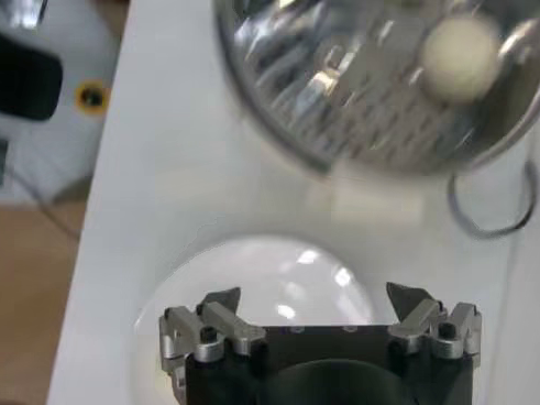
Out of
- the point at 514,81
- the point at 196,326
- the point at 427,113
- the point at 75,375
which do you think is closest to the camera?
the point at 196,326

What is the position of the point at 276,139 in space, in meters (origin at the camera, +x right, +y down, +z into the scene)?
(0.006, -0.055, 0.316)

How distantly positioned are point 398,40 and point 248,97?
16.0 centimetres

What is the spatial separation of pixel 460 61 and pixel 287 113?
16.7 cm

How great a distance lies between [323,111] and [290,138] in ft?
0.14

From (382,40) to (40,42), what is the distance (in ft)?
2.94

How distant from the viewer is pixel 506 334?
0.51m

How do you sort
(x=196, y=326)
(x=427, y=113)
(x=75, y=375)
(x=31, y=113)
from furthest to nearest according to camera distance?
1. (x=31, y=113)
2. (x=75, y=375)
3. (x=427, y=113)
4. (x=196, y=326)

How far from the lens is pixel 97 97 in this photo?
92.9 centimetres

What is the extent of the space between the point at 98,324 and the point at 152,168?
0.19 metres

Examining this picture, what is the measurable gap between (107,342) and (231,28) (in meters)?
0.38

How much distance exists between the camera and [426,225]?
49.9cm

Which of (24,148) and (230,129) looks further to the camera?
(24,148)

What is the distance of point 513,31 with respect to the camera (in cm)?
30.2

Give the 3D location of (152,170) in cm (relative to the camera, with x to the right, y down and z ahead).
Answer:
(-14.2, -3.9, 45.2)

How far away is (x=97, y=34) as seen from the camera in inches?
37.27

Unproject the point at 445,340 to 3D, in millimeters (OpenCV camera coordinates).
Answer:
(73, 57, 143)

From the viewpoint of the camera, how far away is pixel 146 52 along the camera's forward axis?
0.45 meters

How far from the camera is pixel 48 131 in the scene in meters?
0.92

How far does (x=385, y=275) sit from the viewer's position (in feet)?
1.60

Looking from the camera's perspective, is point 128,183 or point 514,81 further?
point 128,183

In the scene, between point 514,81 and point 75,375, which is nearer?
point 514,81

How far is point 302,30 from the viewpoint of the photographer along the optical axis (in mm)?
328
